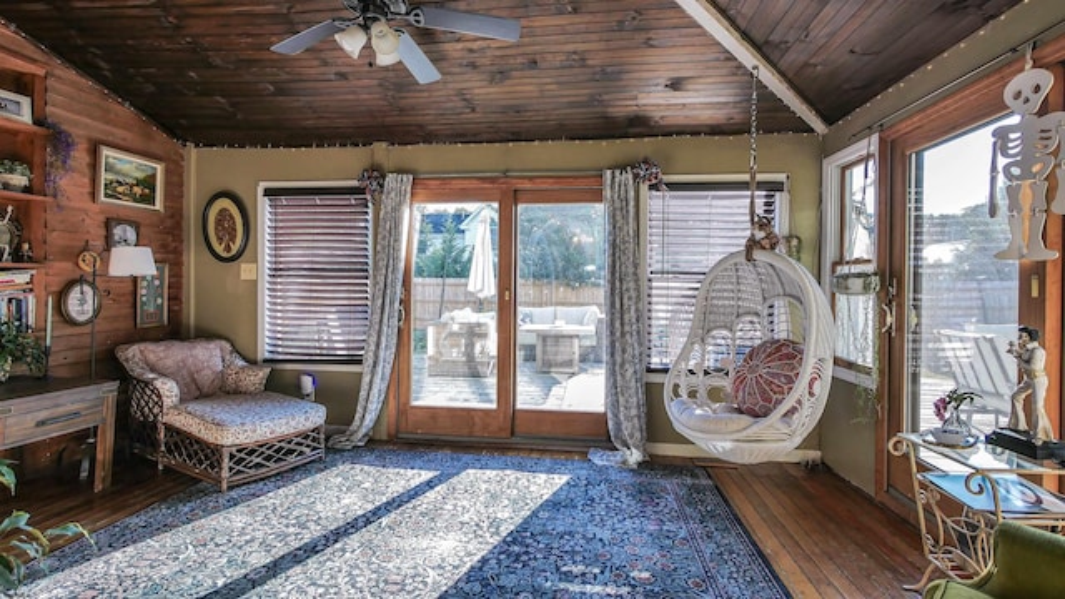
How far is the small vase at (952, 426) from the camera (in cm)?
215.0
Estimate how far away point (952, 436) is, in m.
2.111
